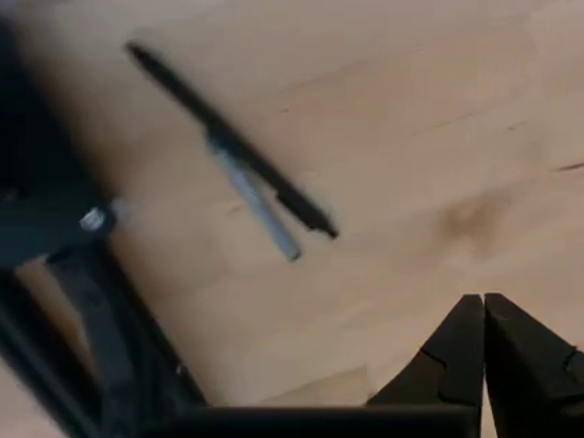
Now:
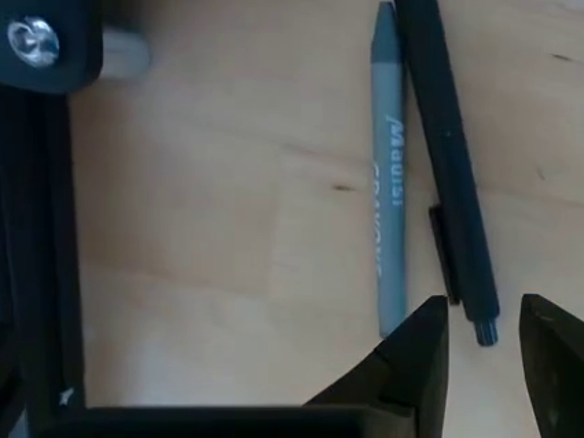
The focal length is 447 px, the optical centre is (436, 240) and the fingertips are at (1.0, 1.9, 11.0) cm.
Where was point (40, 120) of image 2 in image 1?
[101, 251]
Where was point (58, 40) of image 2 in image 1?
[100, 215]
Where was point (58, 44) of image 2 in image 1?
[101, 217]
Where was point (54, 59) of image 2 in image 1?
[102, 223]
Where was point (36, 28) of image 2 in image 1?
[91, 215]
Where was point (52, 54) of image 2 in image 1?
[101, 221]
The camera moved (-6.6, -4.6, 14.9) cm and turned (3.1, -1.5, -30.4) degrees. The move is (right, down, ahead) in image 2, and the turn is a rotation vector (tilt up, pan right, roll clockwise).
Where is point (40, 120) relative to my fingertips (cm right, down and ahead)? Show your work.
In image 1: (101, 251)
Lens distortion: small
With the camera's turn undone = (101, 251) rotated by (-3.1, 1.5, 30.4) degrees = (154, 110)
Shift in x = 154 - 40 = 114 px
Pixels from centre = 154 - 436 = -282 px
Depth = (focal length · move right - pixels from centre · move ahead) / shift = (447 · (-6.6) - (-282) · 14.9) / 114 = (-2950.2 - (-4201.8)) / 114 = 1251.6 / 114 = 11.0 cm
Right of the camera ≈ -9.9 cm
Down from the camera ≈ -3.0 cm
From the fingertips = (right, down, depth) - fingertips = (-9.9, -3.0, 11.0) - (1.0, 1.9, 11.0) = (-10.9, -4.9, 0.0) cm
Between the fingers? no
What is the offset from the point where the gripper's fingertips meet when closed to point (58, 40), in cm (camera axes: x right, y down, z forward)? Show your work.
In image 1: (100, 215)
Lens distortion: small
With the camera's turn undone = (100, 215) rotated by (-3.1, 1.5, 30.4) degrees = (172, 80)
Shift in x = 172 - 58 = 114 px
Pixels from centre = 172 - 436 = -264 px
Depth = (focal length · move right - pixels from centre · move ahead) / shift = (447 · (-6.6) - (-264) · 14.9) / 114 = (-2950.2 - (-3933.6)) / 114 = 983.4 / 114 = 8.6 cm
Right of the camera = (x - centre x) · depth / focal length = (58 - 436) · 8.6 / 447 = -7.3 cm
Down from the camera = (y - centre y) · depth / focal length = (40 - 240) · 8.6 / 447 = -3.8 cm
From the fingertips = (right, down, depth) - fingertips = (-7.3, -3.8, 8.6) - (1.0, 1.9, 11.0) = (-8.3, -5.7, -2.4) cm
Between the fingers? no
